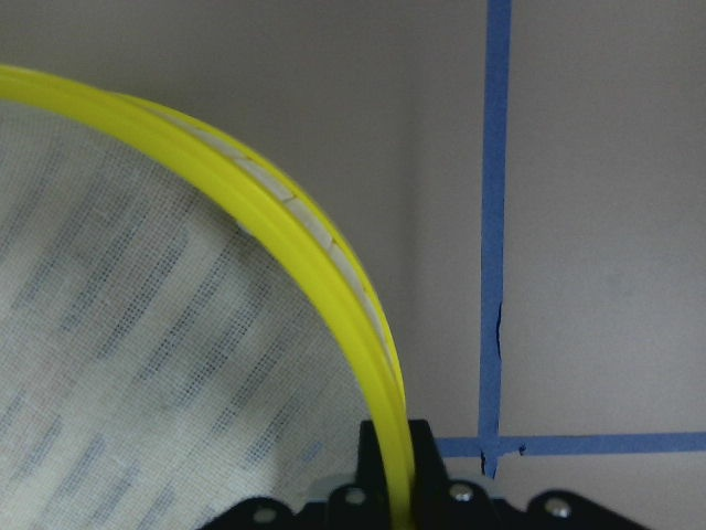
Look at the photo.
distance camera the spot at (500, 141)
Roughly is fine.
9 in
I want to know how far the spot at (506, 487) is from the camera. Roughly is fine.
10 in
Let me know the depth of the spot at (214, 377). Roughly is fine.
6 in
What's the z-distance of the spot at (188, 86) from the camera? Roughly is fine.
8 in
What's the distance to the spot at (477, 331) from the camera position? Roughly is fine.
9 in
